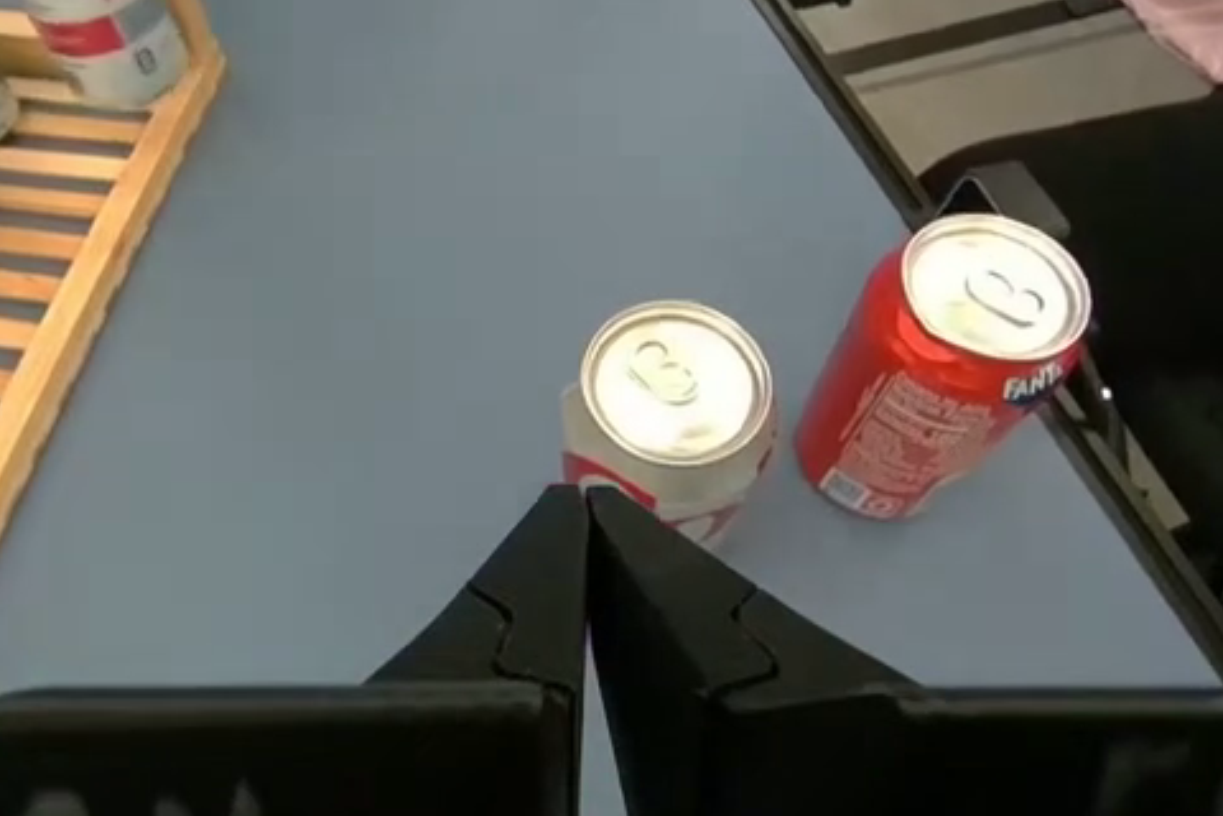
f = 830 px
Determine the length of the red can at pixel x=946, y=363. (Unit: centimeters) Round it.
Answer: 13 centimeters
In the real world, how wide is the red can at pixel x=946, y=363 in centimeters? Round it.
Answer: 6 centimeters
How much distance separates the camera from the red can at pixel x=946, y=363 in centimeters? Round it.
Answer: 25 centimeters
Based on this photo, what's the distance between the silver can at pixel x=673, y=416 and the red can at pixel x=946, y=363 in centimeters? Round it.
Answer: 9 centimeters
